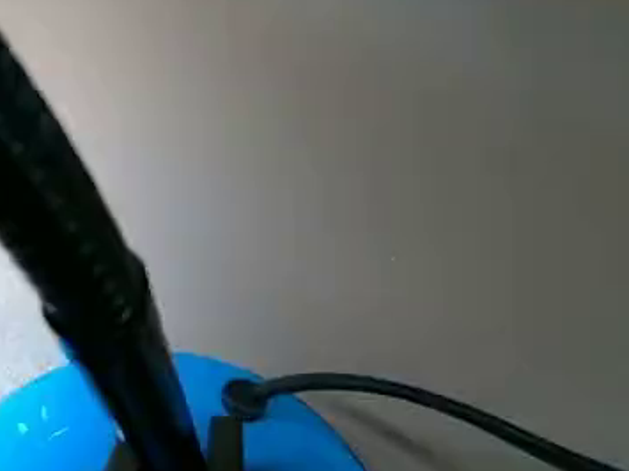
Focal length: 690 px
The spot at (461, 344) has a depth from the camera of 20.5 cm.
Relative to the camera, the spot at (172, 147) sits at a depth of 23.9 cm.
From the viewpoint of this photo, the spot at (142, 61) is 25.8 cm away.
